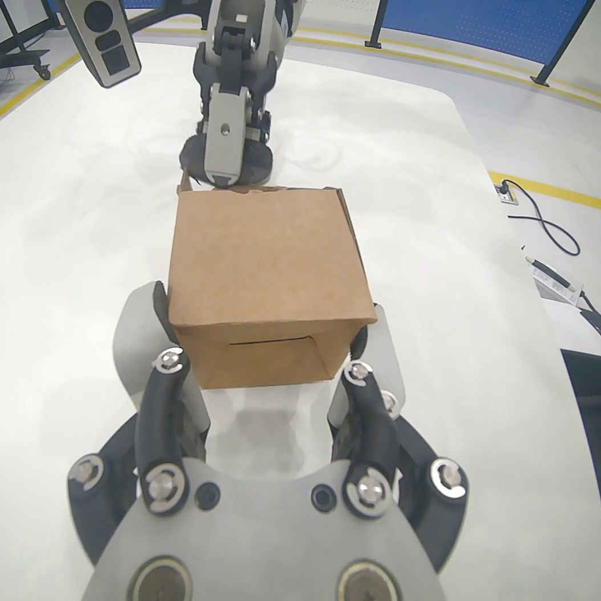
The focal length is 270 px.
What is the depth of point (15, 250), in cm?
20.8
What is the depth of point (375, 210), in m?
0.263
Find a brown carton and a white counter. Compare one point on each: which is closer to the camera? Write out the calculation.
Brown carton: at (266, 256), depth: about 11.4 cm
White counter: at (32, 272), depth: about 19.9 cm
Depths: 11.4 < 19.9
Closer to the camera: brown carton
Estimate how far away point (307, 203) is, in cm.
13.1
